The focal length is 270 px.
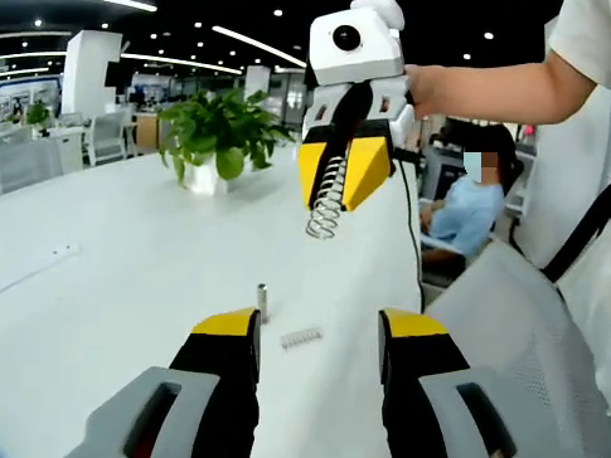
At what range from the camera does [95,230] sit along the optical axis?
1.443 ft

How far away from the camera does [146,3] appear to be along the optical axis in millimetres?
2544

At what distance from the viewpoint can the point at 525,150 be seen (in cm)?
167.8

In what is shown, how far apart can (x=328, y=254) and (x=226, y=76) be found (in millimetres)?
6113

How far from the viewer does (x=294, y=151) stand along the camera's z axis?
147.4 centimetres

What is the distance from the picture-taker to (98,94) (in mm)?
3654

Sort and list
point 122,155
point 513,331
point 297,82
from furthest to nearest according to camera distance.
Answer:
point 297,82 > point 122,155 > point 513,331

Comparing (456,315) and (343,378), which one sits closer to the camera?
(343,378)

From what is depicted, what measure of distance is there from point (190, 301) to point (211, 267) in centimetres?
8.8

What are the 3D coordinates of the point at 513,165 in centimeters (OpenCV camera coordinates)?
(87.3, -23.8, 84.3)

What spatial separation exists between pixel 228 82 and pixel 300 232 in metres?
5.981

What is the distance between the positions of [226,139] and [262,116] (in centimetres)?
11.7

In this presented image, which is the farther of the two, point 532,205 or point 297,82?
point 297,82

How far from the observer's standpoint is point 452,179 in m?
2.466

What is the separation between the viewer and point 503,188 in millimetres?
876

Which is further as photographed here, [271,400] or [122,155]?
[122,155]

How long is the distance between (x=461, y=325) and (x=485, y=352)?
0.061 metres

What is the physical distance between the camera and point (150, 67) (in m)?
4.568

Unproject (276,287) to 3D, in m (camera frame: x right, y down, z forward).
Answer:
(-0.044, 0.090, 0.400)

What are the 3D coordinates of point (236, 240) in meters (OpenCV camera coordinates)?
(-0.135, 0.025, 0.508)

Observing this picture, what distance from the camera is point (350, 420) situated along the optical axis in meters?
0.211

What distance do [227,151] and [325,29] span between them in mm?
507

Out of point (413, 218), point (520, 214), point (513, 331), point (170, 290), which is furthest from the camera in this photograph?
point (520, 214)
